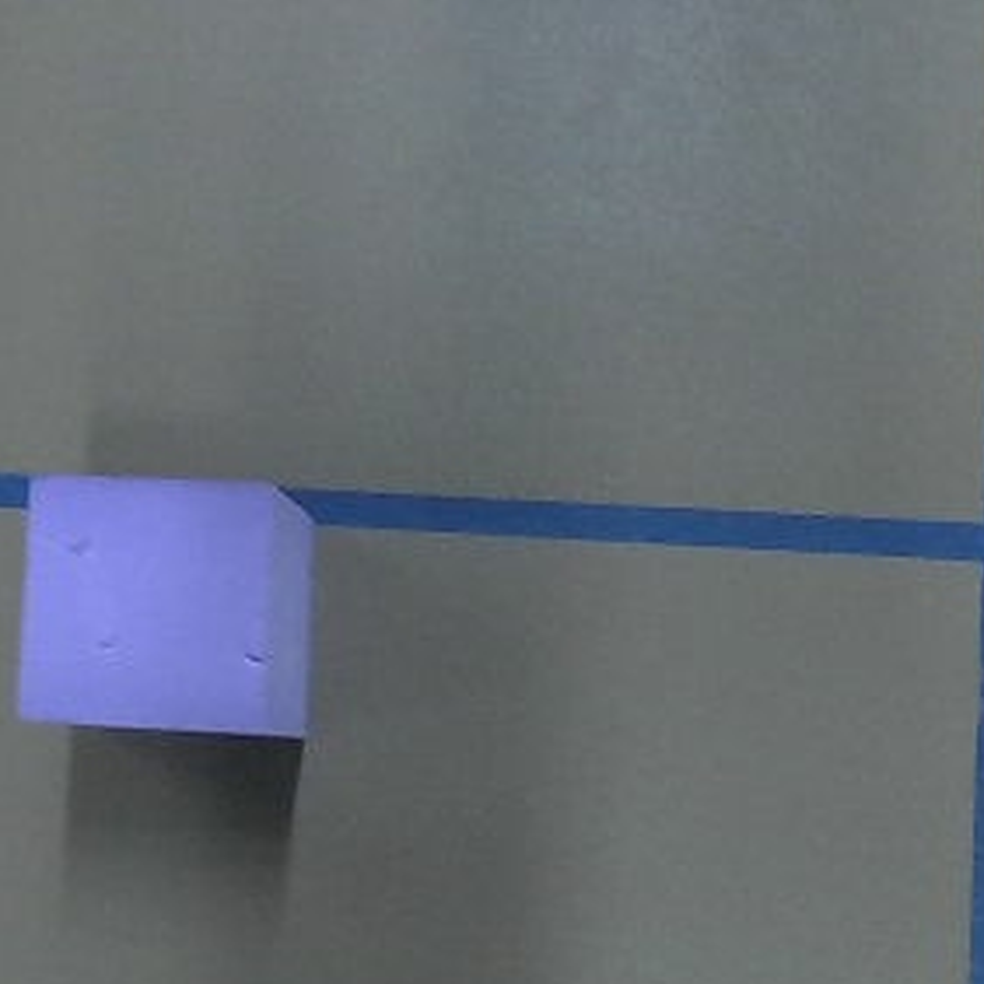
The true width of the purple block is 2.8 inches.
